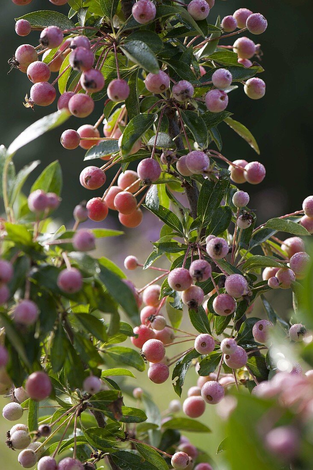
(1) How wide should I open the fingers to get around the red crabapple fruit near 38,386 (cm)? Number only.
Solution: 1.2
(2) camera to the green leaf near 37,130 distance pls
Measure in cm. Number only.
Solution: 33.3
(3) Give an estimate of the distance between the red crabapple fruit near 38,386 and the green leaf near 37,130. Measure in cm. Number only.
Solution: 11.3
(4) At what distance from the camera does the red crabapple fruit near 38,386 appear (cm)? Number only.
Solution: 32.3
